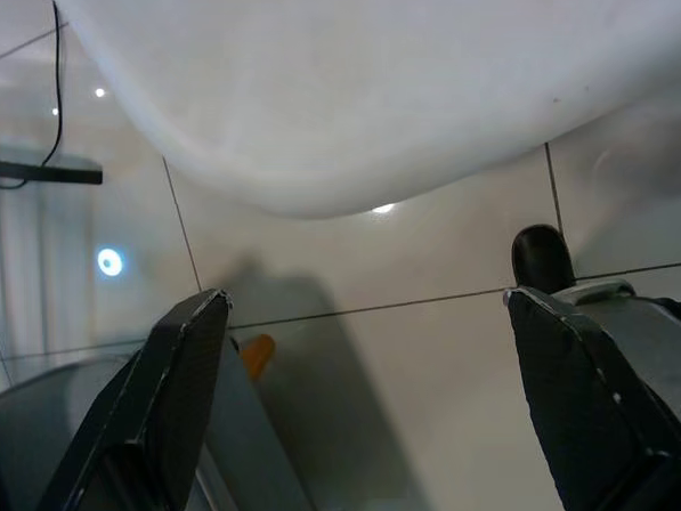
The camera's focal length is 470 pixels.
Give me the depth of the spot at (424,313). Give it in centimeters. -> 72.9
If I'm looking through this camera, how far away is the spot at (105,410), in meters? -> 0.070
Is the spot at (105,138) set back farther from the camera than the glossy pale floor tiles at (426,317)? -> Yep.
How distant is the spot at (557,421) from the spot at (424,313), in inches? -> 25.6
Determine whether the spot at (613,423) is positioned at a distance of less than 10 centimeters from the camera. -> Yep.
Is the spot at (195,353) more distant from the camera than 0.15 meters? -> Nope.
